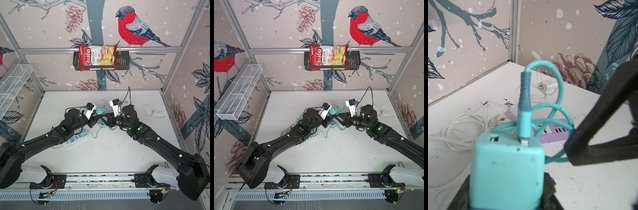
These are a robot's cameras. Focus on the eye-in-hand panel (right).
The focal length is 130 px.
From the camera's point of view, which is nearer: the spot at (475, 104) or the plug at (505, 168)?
plug at (505, 168)
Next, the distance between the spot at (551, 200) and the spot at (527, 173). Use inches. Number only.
0.7
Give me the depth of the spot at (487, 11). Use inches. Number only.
21.1
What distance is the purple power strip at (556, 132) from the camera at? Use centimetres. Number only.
38.5
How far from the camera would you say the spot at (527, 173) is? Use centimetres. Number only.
7.0
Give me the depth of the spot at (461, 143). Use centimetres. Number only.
32.8
